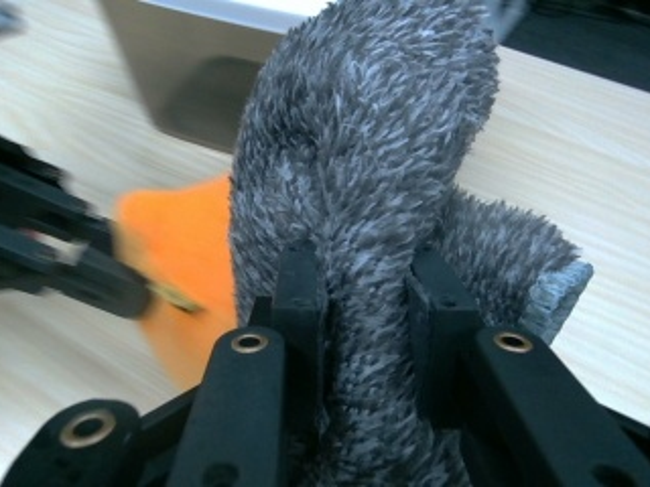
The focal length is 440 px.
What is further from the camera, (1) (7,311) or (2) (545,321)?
(1) (7,311)

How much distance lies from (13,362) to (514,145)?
0.389 m

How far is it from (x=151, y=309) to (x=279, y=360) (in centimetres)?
14.2

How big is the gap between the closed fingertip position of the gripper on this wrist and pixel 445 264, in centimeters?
2.9

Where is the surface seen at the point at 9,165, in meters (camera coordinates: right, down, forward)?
(-0.139, -0.034, 0.190)

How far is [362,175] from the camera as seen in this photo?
0.297 ft

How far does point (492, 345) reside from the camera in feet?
0.227

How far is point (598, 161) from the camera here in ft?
1.219

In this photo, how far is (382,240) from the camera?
88mm

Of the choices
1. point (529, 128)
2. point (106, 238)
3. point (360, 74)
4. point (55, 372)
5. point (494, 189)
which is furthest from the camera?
point (529, 128)

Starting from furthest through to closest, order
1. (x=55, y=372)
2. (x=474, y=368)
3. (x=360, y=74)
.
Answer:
(x=55, y=372) → (x=360, y=74) → (x=474, y=368)

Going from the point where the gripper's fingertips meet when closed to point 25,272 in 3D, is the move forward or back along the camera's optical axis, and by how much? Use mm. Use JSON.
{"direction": "forward", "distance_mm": 45}

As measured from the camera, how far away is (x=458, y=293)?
3.12 inches

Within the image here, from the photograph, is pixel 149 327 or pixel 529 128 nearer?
pixel 149 327

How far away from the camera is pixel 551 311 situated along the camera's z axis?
9.7 cm

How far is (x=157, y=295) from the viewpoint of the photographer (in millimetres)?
185

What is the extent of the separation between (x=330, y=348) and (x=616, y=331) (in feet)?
0.869

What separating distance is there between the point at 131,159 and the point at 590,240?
0.346 metres

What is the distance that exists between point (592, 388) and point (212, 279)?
22.3cm

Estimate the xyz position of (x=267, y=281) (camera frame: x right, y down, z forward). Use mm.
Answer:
(-13, 9, 100)

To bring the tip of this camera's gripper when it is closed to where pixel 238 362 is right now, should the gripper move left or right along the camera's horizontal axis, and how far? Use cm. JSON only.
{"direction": "left", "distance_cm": 2.0}

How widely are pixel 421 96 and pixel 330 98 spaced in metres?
0.019

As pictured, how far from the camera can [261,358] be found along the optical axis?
0.066 m

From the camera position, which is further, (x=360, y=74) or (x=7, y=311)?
(x=7, y=311)

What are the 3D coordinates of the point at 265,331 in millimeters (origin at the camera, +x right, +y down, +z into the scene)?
(-10, 15, 72)

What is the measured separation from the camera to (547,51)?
1654mm

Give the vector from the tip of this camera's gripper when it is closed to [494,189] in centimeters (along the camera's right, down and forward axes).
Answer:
(12.4, -5.0, 22.9)
